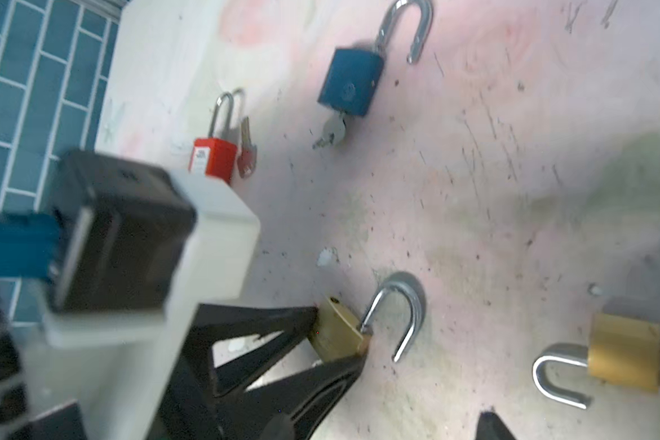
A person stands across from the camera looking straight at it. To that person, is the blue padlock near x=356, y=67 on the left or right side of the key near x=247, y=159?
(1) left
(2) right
(1) left

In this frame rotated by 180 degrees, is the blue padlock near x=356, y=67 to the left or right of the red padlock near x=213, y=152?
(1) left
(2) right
(1) left

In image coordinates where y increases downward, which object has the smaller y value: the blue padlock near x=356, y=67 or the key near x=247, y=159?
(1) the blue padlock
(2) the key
(1) the blue padlock

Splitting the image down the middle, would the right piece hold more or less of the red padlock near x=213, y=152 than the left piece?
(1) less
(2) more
(1) less

